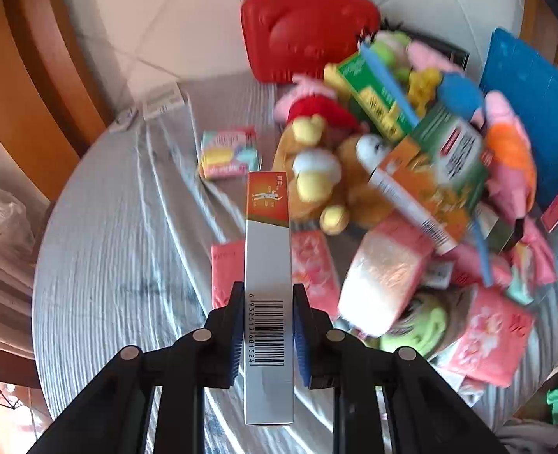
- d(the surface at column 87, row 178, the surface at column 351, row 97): 19 inches
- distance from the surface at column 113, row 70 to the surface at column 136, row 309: 25 inches
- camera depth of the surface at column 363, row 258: 7 inches
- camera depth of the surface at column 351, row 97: 12 inches
